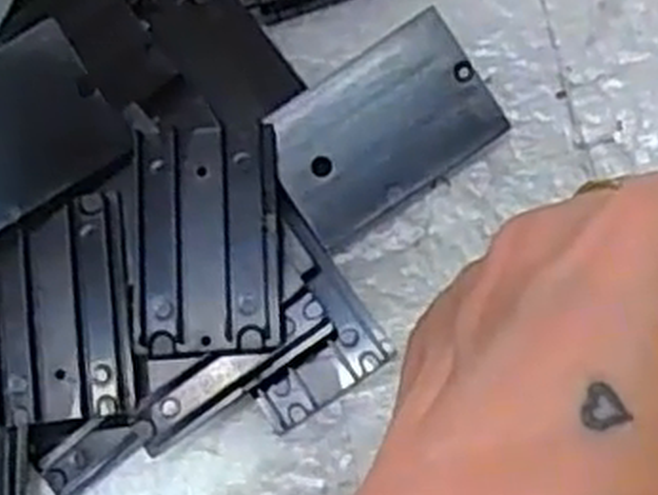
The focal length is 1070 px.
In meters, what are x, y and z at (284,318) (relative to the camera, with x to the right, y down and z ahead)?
(-0.011, 0.017, 0.257)

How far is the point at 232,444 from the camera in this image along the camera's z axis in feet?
0.87

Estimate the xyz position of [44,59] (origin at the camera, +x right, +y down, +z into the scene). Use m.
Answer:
(-0.068, -0.044, 0.258)

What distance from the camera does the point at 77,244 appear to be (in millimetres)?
260

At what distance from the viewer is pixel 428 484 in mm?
181

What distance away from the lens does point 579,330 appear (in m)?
0.18

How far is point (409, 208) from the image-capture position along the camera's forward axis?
273 mm

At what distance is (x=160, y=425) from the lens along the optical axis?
0.26 metres

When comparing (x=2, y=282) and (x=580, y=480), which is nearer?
(x=580, y=480)

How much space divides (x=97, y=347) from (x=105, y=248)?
24mm

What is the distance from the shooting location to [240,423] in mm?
266

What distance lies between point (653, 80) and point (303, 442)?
12.4 centimetres

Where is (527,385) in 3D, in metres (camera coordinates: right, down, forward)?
(0.034, 0.024, 0.182)

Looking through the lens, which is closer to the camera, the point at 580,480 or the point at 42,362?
the point at 580,480

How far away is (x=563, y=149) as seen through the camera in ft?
0.89

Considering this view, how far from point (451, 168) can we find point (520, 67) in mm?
32

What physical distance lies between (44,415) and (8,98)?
76 millimetres

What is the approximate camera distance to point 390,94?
0.27 meters

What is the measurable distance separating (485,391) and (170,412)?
0.10 m

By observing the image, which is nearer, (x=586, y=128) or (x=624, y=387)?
(x=624, y=387)

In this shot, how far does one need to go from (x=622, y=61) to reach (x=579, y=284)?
103 mm
